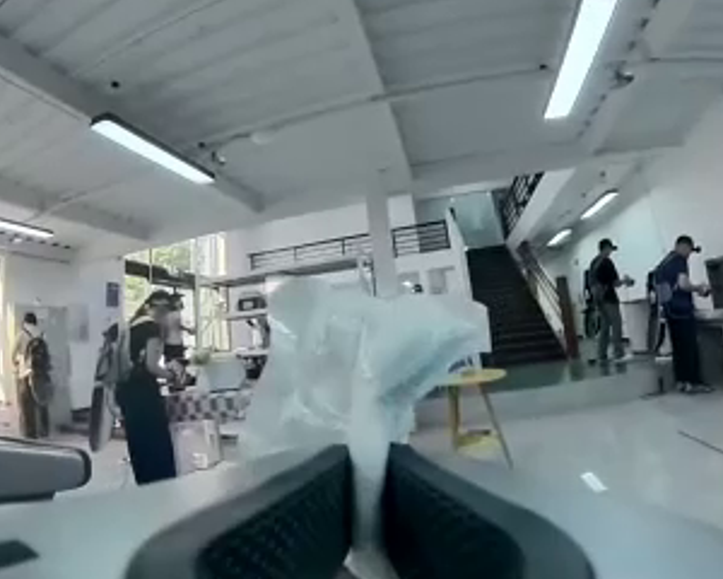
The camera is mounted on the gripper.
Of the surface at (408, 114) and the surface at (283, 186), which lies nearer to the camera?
surface at (408, 114)

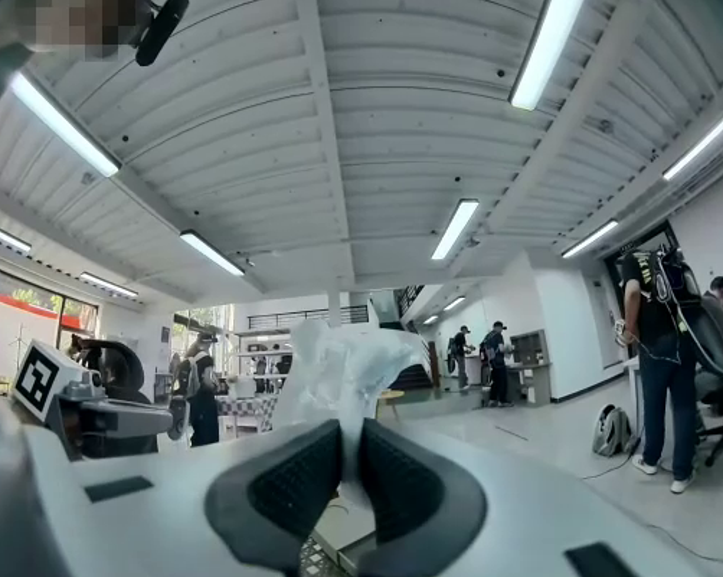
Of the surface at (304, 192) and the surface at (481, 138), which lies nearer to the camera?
surface at (481, 138)

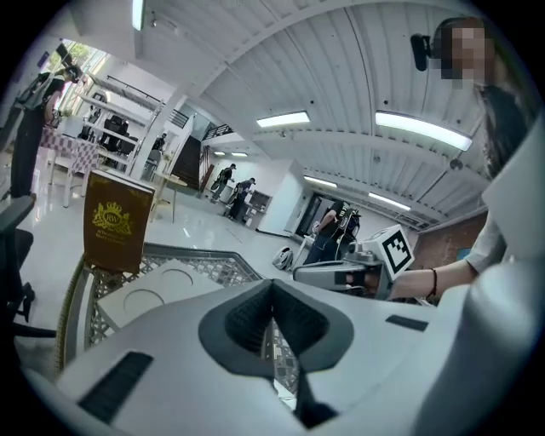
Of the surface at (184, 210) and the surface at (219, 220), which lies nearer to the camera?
surface at (184, 210)

